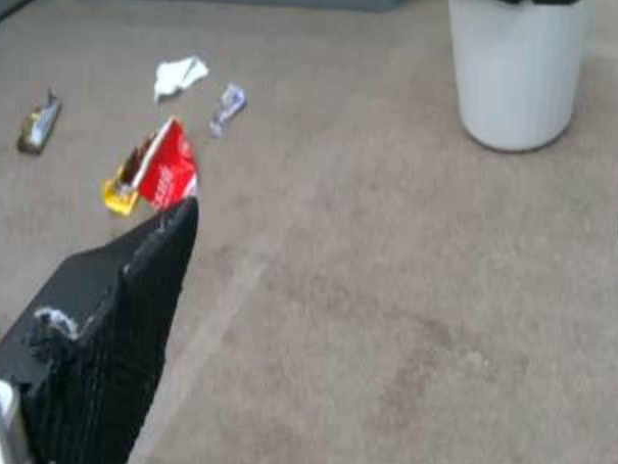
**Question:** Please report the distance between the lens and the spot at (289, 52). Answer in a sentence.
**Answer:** Looking through the camera, the spot at (289, 52) is about 1238 mm away.

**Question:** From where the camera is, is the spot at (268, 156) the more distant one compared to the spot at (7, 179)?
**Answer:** no

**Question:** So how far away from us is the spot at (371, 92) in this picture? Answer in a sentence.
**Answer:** Relative to the camera, the spot at (371, 92) sits at a depth of 1046 mm.

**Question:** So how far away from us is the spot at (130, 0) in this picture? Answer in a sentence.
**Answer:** From where the picture was taken, the spot at (130, 0) is about 1721 mm away.

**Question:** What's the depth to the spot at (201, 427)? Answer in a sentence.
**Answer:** The range from the camera to the spot at (201, 427) is 658 mm.

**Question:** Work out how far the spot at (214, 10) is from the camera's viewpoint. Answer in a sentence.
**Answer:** Looking through the camera, the spot at (214, 10) is about 1512 mm away.

